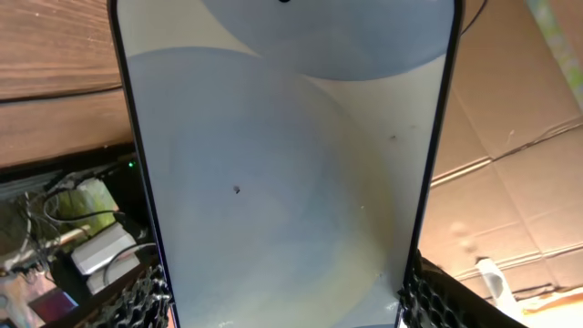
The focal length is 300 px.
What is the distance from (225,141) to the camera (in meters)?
0.077

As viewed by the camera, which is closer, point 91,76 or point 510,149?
point 91,76

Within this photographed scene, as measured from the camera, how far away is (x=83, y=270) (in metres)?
0.529

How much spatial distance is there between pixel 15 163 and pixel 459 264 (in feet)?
3.417

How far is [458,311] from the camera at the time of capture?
6.4 centimetres

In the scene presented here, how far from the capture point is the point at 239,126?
0.076 meters

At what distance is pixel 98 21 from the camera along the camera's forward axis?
20.9cm

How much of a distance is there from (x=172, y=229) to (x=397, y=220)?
6.5cm

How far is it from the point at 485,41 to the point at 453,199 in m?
0.427

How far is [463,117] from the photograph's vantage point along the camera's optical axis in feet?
2.592

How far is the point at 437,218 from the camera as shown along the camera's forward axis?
2.884 ft

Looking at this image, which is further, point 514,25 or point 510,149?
point 510,149

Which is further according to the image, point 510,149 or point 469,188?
point 469,188

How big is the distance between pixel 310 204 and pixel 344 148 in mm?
19

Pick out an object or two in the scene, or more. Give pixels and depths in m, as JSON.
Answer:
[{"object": "phone", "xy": [283, 182], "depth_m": 0.082}]

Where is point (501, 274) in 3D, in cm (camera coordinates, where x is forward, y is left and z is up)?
(85.4, -61.0, -32.1)

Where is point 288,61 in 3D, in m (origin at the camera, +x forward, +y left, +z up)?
(0.071, 0.001, 0.025)

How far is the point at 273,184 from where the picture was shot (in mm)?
82
